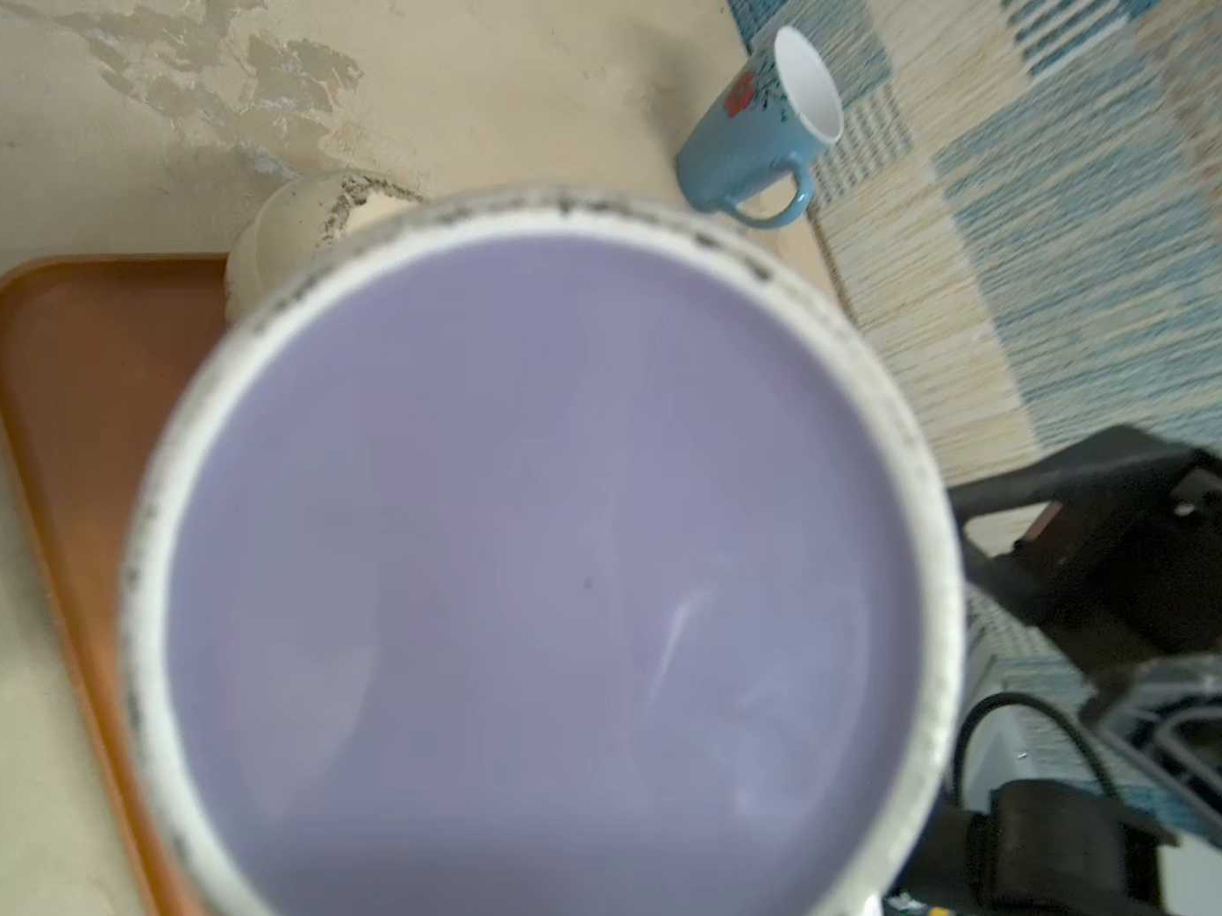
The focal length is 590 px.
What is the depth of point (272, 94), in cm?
29.3
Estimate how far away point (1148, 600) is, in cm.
18.1
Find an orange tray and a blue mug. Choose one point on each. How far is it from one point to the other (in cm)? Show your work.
Orange tray: at (95, 331), depth ≈ 22.5 cm
Blue mug: at (767, 125), depth ≈ 41.2 cm
Offset in the image plane ≈ 37.8 cm
Depth offset = 41.2 - 22.5 = 18.7 cm
Straight-line distance = √(offset in the image plane² + depth offset²) = √(37.8² + 18.7²) = 42.2 cm
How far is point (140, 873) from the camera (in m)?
0.191
